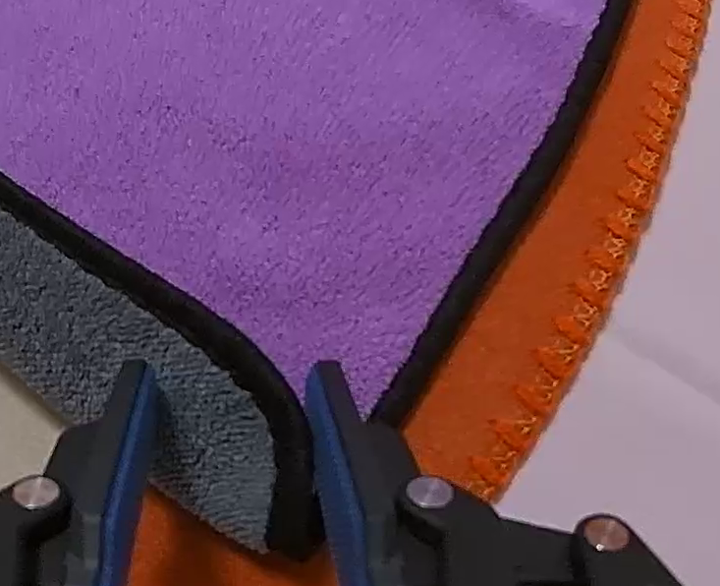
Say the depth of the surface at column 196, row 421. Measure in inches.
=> Maybe 4.8 in.
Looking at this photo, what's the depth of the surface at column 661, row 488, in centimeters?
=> Approximately 13.4 cm.
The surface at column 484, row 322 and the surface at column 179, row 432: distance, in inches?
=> Roughly 2.9 in.
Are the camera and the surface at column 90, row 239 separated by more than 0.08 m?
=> yes
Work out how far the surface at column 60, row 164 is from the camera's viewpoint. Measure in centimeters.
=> Maybe 15.0 cm.
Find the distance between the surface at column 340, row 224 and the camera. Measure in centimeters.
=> Roughly 14.5 cm.
